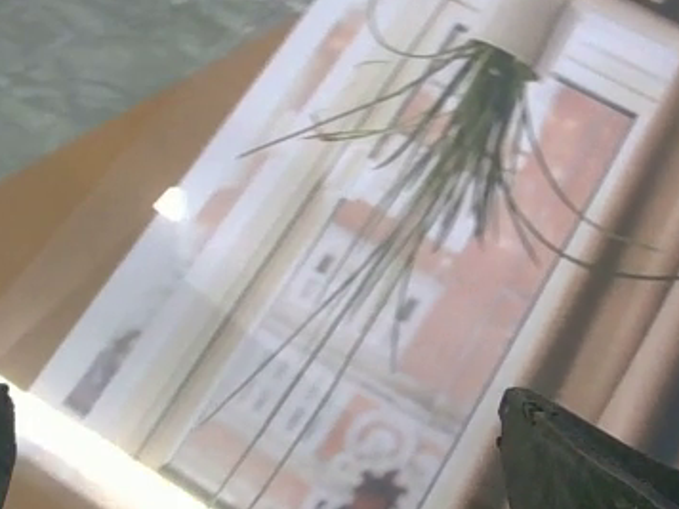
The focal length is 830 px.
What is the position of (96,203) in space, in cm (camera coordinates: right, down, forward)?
(-11.4, -2.4, 38.1)

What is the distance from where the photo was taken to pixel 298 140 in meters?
0.40

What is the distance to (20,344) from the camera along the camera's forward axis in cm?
35.5

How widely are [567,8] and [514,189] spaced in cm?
10.9

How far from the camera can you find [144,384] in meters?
0.35

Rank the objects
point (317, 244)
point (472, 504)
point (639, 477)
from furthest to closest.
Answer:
point (317, 244), point (472, 504), point (639, 477)

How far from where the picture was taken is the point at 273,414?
0.35m

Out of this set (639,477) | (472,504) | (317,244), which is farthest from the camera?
(317,244)

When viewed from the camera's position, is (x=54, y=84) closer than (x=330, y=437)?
No

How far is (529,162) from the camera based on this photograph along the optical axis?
1.328ft

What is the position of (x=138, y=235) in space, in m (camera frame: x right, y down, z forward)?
(-0.093, -0.009, 0.377)

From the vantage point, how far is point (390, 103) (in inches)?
16.20

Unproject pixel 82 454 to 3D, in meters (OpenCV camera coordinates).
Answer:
(-0.109, 0.085, 0.339)

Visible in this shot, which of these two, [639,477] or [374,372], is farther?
[374,372]

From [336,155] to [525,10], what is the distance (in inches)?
5.08

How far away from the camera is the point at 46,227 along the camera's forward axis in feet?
1.23

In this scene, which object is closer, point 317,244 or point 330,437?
point 330,437

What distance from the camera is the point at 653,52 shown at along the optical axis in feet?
1.42

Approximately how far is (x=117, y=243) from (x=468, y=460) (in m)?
0.18

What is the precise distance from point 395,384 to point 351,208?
8.5 cm

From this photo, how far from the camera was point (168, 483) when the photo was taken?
1.108 ft

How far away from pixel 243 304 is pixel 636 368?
0.18 m
